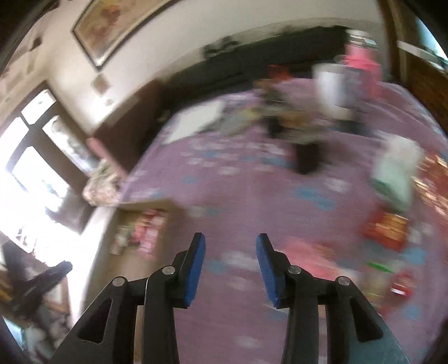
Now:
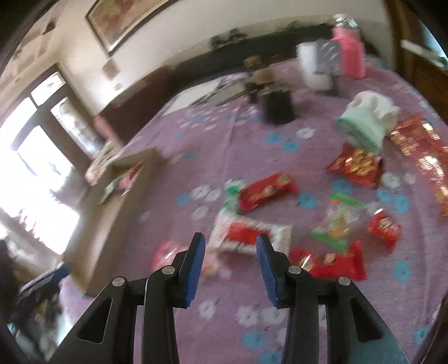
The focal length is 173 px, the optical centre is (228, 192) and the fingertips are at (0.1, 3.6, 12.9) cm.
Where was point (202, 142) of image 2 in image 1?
[223, 193]
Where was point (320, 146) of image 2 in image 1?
[354, 205]
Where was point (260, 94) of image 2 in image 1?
[291, 140]
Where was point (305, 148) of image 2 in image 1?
[339, 208]
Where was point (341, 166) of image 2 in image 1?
[374, 229]
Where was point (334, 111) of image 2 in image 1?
[362, 157]
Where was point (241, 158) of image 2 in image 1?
[274, 219]
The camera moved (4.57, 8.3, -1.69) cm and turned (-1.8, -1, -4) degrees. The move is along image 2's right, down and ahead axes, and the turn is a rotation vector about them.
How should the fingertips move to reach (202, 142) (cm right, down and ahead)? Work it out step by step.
In image 1: (223, 193)
Lens distortion: small
Without the rotation = (223, 193) rotated by (1.8, 1, 4) degrees = (226, 187)
Shift in y = 187 - 142 = 45 px
Pixels from centre = 187 - 192 = -5 px
Depth = (focal length * move down - pixels from centre * move ahead) / shift = (173 * 8.3 - (-5) * (-1.69)) / 45 = (1435.9 - 8.45) / 45 = 1427.45 / 45 = 31.7 cm
Right of the camera: about -5.0 cm
Down from the camera: about -9.5 cm
Offset = (right, down, depth) - fingertips = (-5.0, -9.5, 31.7) - (0.1, 3.6, 12.9) = (-5.1, -13.1, 18.8) cm
Between the fingers? no
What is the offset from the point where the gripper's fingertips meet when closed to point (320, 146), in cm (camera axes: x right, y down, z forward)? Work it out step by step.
In image 1: (354, 205)
Lens distortion: too large to triangulate
Depth by eye: about 20.1 cm
Right of the camera: about 12.2 cm
Down from the camera: about -6.1 cm
Offset = (right, down, depth) - fingertips = (12.2, -6.1, 20.1) - (0.1, 3.6, 12.9) = (12.1, -9.7, 7.2) cm
Between the fingers? no
